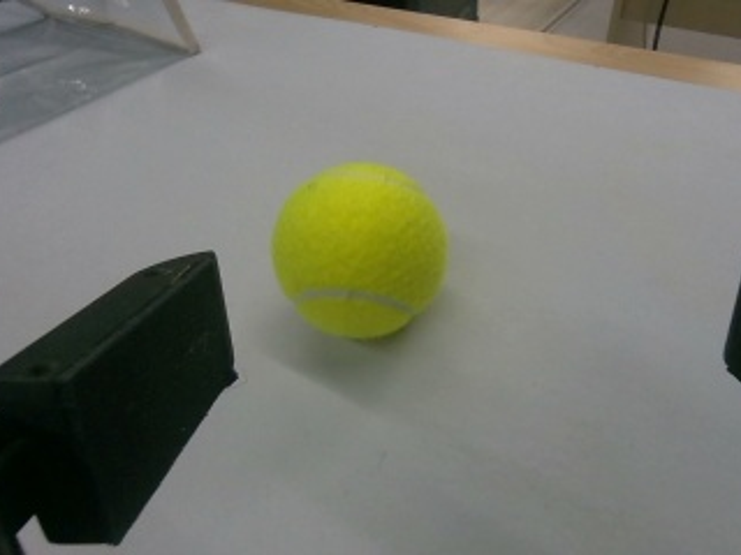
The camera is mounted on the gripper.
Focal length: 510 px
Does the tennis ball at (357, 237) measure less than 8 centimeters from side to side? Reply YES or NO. YES.
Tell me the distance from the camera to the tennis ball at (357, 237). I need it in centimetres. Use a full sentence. The distance between the lens and the tennis ball at (357, 237) is 16.6 centimeters.
